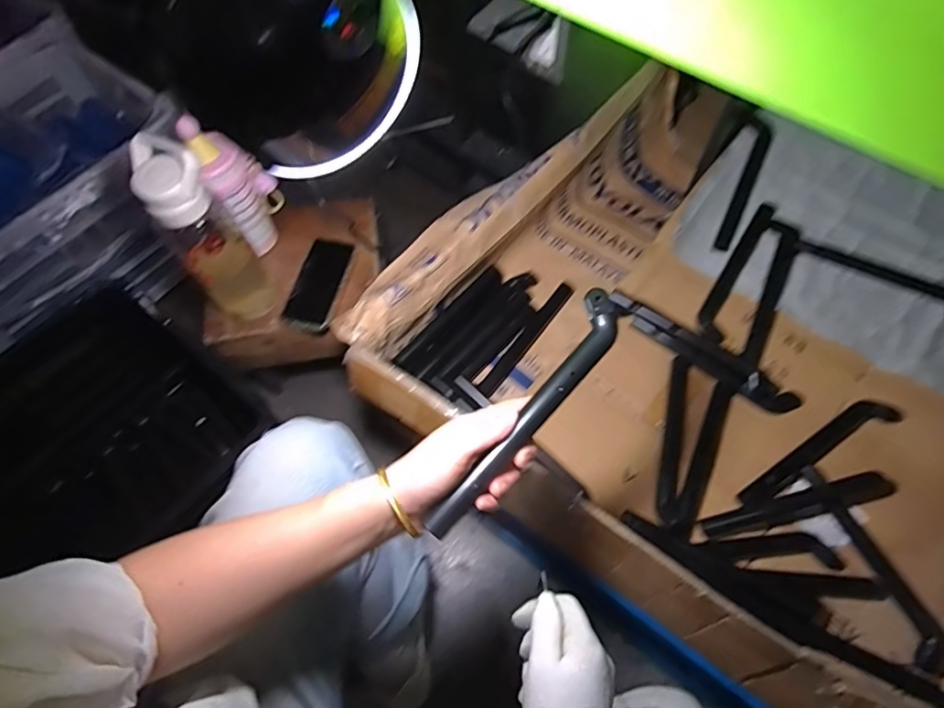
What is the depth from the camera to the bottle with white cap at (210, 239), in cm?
71.3
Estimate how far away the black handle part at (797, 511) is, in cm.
66.9
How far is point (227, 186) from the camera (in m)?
0.74
